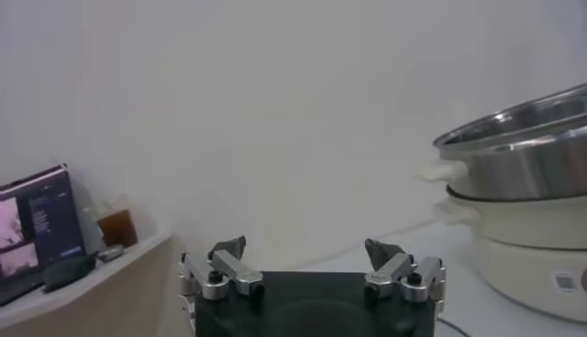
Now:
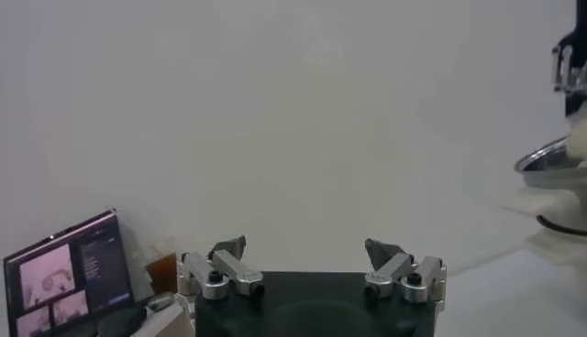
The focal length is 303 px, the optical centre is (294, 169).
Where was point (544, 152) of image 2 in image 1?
[461, 132]
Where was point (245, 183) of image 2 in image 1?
[199, 145]
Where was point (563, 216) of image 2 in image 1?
[456, 183]
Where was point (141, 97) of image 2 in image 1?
[93, 50]
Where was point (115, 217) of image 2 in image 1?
[65, 173]
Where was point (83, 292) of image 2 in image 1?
[32, 245]
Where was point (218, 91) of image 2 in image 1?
[175, 49]
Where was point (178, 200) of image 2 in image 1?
[132, 158]
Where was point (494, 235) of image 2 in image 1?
[426, 204]
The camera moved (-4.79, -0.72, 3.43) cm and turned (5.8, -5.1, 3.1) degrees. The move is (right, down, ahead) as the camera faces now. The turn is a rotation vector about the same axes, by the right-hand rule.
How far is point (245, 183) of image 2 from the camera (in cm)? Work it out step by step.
In image 1: (199, 145)
Lens distortion: small
Corrected for the turn = (199, 145) rotated by (-5.8, 5.1, -3.1) degrees = (228, 180)
Parallax in x = 228 − 245 = -17 px
Pixels from centre = 228 − 294 = -66 px
Depth = (focal length × move right − pixels from centre × move ahead) / parallax = (303 × (-4.79) − (-66) × 3.43) / (-17) = (-1451.37 − (-226.38)) / (-17) = -1224.99 / (-17) = 72.1 cm
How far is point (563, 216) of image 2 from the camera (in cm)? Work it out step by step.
In image 1: (456, 183)
Lens distortion: small
Corrected for the turn = (456, 183) rotated by (-5.8, 5.1, -3.1) degrees = (496, 205)
Parallax in x = 496 − 563 = -67 px
Pixels from centre = 496 − 294 = 202 px
Depth = (focal length × move right − pixels from centre × move ahead) / parallax = (303 × (-4.79) − 202 × 3.43) / (-67) = (-1451.37 − 692.86) / (-67) = -2144.23 / (-67) = 32.0 cm
